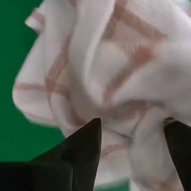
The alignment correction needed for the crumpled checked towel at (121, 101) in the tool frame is 0.009 meters left and 0.015 meters up.
